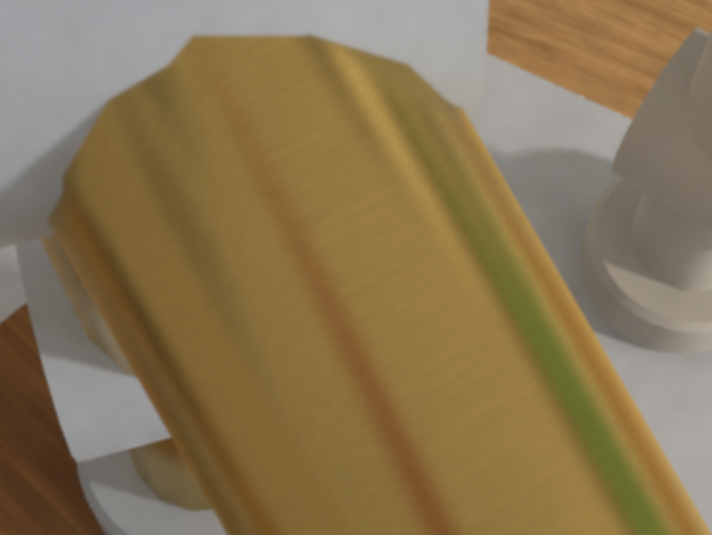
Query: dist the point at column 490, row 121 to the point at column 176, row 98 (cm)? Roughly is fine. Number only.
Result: 59
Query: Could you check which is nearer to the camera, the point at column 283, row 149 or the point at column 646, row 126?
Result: point at column 283, row 149
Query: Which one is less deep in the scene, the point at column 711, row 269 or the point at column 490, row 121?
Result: point at column 711, row 269
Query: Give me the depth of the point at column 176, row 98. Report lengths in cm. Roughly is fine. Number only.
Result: 21
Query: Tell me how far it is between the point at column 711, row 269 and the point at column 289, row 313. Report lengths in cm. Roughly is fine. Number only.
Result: 51
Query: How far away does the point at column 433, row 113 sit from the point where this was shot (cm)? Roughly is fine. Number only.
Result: 22
